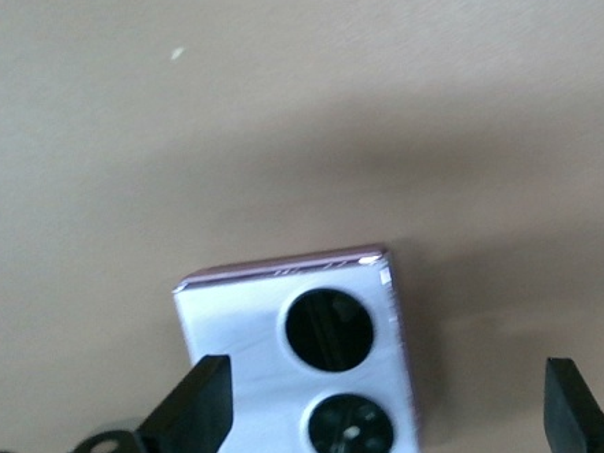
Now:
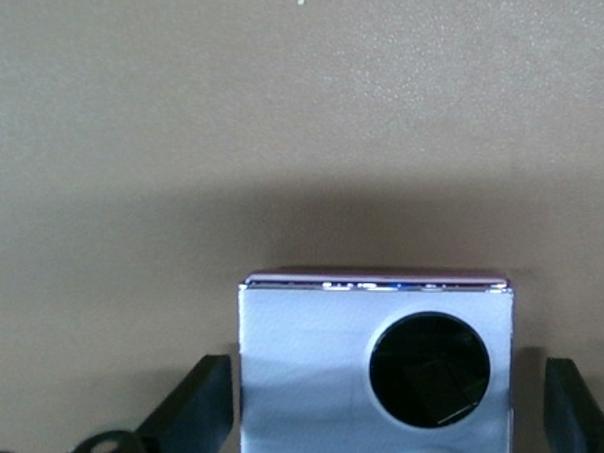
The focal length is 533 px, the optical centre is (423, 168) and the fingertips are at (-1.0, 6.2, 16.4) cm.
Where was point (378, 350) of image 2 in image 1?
[288, 320]
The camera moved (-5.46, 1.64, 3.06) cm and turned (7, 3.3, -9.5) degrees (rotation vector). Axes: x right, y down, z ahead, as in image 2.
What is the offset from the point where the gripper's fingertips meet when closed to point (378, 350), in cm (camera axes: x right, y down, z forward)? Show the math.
In image 1: (288, 320)
Lens distortion: small
With the camera's turn undone = (288, 320) rotated by (-7, -3.3, 9.5) degrees = (218, 368)
Disparity in x = 218 − 378 = -160 px
Pixels from centre = 218 − 423 = -205 px
Depth = (focal length × move right − pixels from centre × move ahead) / disparity = (533 × (-5.46) − (-205) × 3.06) / (-160) = (-2910.18 − (-627.3)) / (-160) = -2282.88 / (-160) = 14.3 cm
Right of the camera = (x − centre x) × depth / focal length = (378 − 423) × 14.3 / 533 = -1.2 cm
Down from the camera = (y − centre y) × depth / focal length = (350 − 168) × 14.3 / 533 = 4.9 cm
From the fingertips = (right, down, depth) − fingertips = (-1.2, 4.9, 14.3) − (-1.0, 6.2, 16.4) = (-0.2, -1.3, -2.1) cm
Between the fingers? maybe
